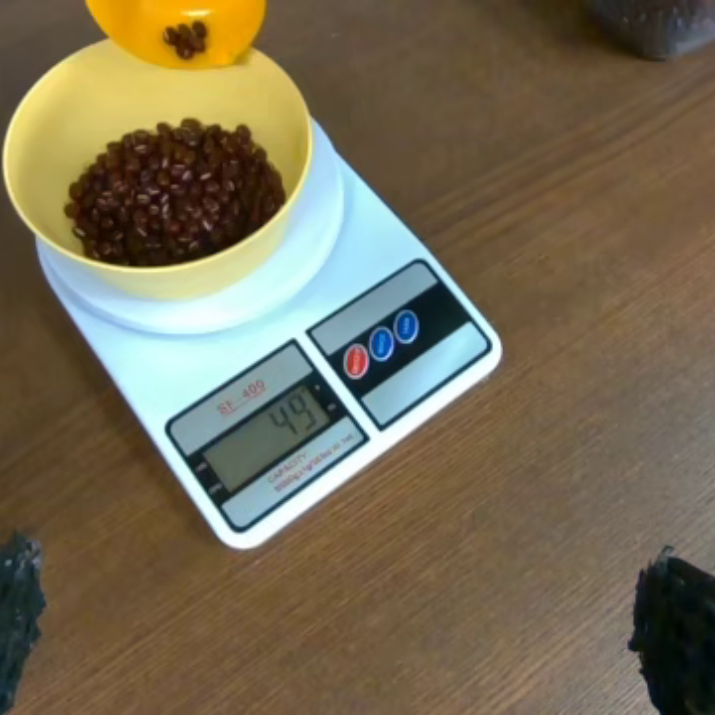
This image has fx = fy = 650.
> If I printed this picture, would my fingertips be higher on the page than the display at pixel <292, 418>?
nope
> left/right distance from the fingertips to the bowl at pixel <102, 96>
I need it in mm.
108 mm left
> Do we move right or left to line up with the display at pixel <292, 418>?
left
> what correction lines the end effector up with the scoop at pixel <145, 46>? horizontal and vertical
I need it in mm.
76 mm left; 71 mm up
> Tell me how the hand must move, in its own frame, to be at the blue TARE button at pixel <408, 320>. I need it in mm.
28 mm right; 43 mm down; 204 mm forward
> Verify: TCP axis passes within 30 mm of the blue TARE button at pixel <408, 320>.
nope
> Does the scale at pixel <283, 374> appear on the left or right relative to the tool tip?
left
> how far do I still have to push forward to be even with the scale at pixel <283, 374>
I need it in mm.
180 mm
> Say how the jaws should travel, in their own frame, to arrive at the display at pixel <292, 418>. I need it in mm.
23 mm left; 73 mm down; 167 mm forward
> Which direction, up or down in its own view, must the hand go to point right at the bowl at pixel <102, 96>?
up
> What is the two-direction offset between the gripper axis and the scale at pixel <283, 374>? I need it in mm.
28 mm left; 58 mm down
